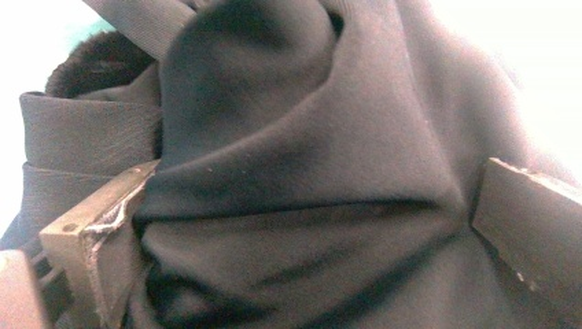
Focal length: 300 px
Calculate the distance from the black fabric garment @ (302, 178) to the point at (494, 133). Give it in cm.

As the crow flies, the black fabric garment @ (302, 178) to the point at (494, 133) is 6.3 cm.

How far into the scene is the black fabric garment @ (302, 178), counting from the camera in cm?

From where the picture was taken, the black fabric garment @ (302, 178) is about 7.3 cm away.

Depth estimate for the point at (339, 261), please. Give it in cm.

Relative to the camera, the point at (339, 261) sits at a depth of 7.5 cm.

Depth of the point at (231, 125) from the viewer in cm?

The picture puts the point at (231, 125) at a depth of 7.6 cm.

